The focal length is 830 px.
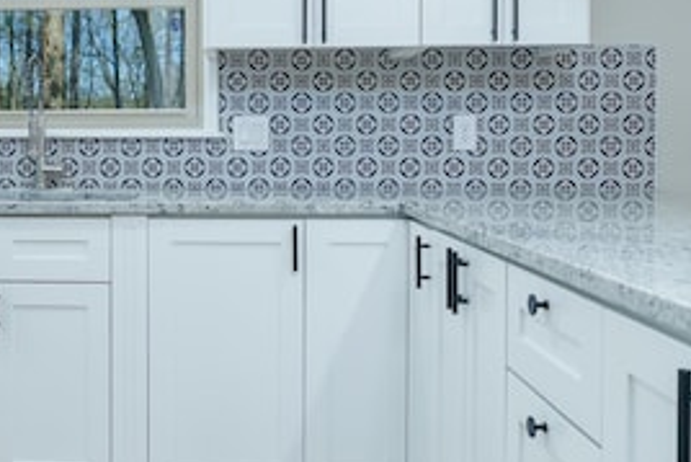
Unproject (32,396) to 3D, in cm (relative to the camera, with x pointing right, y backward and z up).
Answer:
(-89, -230, -47)

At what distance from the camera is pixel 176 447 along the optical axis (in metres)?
2.35

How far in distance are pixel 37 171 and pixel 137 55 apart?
568mm

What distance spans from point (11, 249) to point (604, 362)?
1715 mm

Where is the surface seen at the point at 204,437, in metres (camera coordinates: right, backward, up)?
(-0.40, -2.35, -0.58)

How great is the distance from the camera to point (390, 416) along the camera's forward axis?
2.39 metres

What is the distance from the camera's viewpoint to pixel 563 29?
2.55 m

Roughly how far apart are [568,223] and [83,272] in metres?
1.31

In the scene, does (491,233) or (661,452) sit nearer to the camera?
(661,452)

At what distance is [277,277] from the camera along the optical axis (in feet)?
7.62

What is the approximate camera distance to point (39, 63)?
2.85 metres

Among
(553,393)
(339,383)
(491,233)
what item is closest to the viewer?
(553,393)

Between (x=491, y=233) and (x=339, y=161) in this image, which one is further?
(x=339, y=161)

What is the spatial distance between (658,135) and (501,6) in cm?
77

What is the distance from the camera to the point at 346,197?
2578 millimetres

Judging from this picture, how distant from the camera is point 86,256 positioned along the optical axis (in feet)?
7.48

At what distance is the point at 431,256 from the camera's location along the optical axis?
81.1 inches

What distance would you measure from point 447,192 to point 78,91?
134 centimetres

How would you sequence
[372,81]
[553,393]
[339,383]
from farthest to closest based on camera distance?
[372,81]
[339,383]
[553,393]

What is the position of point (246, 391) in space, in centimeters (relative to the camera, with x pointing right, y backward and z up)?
(-29, -235, -44)

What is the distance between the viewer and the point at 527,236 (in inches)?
57.5

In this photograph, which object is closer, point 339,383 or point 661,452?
point 661,452

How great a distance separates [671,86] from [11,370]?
7.52ft
